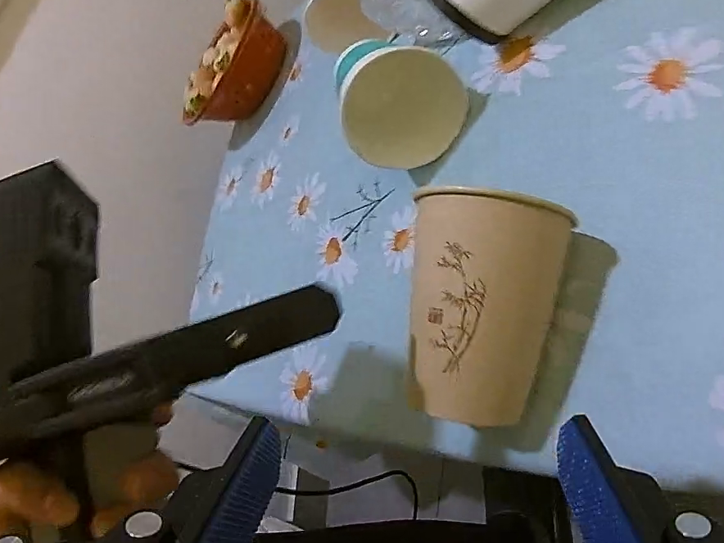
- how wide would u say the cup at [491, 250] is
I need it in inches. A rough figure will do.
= 2
